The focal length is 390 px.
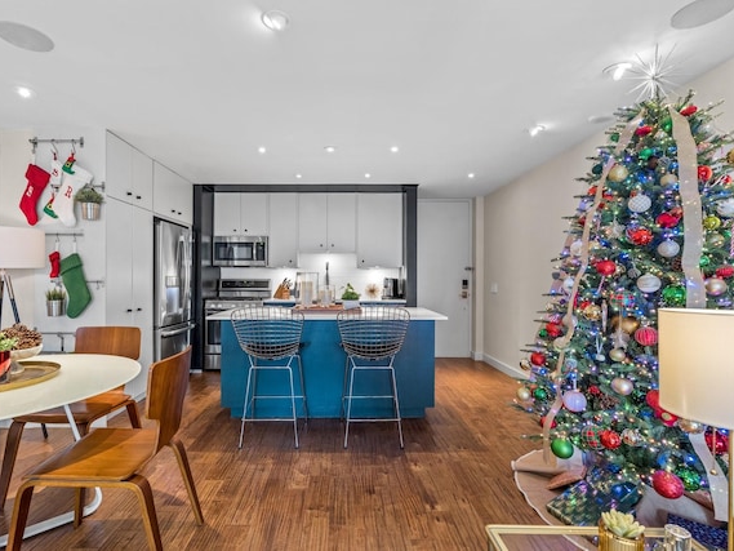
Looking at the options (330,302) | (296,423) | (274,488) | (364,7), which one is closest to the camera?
(364,7)

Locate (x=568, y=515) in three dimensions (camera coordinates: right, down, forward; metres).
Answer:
(0.98, 1.17, 1.93)

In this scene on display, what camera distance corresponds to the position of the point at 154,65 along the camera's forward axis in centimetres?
220

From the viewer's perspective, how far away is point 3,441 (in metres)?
2.72

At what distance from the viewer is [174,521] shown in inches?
74.2

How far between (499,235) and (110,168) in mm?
4435

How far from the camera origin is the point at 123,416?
3.43 meters

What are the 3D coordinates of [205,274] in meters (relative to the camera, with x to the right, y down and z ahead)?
(-2.11, -0.02, 5.02)

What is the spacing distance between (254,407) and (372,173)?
9.32ft

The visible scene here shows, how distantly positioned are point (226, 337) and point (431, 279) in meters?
3.54

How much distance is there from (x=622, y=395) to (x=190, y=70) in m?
2.81

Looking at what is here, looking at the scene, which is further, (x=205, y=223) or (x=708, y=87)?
(x=205, y=223)

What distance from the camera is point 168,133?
10.7 feet

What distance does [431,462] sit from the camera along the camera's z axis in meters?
2.55

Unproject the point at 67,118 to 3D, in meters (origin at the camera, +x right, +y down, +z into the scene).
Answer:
(-2.34, -1.23, 2.96)

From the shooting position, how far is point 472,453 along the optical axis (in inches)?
106

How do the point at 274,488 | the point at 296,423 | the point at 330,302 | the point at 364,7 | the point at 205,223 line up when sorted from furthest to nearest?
the point at 205,223
the point at 330,302
the point at 296,423
the point at 274,488
the point at 364,7

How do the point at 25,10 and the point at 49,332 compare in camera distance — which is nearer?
the point at 25,10

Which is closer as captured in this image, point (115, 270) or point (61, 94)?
point (61, 94)

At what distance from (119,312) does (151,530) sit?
2.48m

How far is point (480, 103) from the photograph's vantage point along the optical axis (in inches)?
108

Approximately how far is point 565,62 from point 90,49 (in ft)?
8.57

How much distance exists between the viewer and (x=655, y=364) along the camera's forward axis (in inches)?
65.8
